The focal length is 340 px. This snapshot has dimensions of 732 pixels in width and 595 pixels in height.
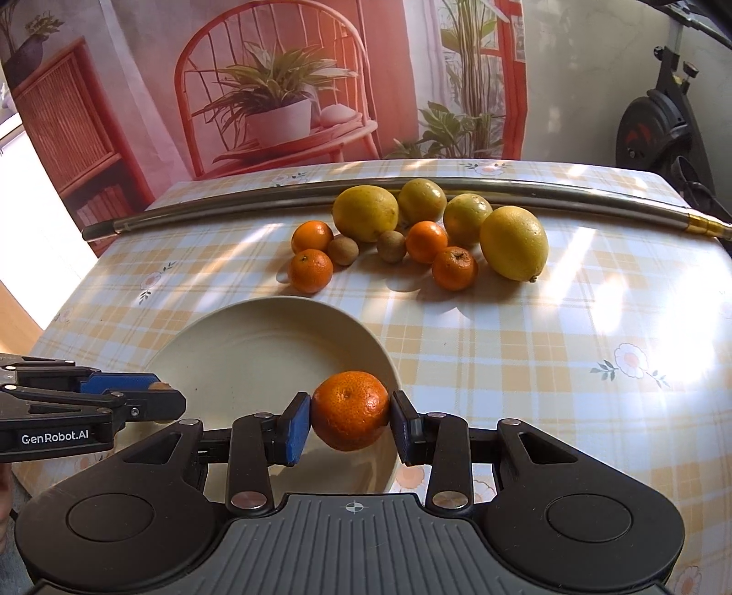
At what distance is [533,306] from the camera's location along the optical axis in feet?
0.781

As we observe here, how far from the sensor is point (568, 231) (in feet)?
0.942

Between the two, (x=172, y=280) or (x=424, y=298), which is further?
(x=172, y=280)

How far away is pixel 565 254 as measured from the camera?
0.268 meters

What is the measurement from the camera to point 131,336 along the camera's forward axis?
11.89 inches

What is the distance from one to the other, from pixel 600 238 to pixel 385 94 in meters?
0.620

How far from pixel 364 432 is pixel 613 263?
0.286m

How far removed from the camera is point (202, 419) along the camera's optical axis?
0.730 feet

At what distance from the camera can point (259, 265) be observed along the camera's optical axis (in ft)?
1.097

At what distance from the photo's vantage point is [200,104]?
0.541 m

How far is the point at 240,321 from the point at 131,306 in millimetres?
188

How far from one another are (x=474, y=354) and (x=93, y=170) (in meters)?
0.771

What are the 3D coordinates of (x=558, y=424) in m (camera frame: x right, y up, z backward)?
(0.127, -0.064, -0.174)

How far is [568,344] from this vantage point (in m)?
0.209

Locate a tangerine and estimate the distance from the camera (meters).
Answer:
[350,410], 0.126 meters

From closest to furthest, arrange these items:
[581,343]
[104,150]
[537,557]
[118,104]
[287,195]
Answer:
[537,557]
[581,343]
[287,195]
[118,104]
[104,150]

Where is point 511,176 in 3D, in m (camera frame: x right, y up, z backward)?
(0.206, 0.184, -0.377)

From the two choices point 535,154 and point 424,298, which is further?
point 535,154
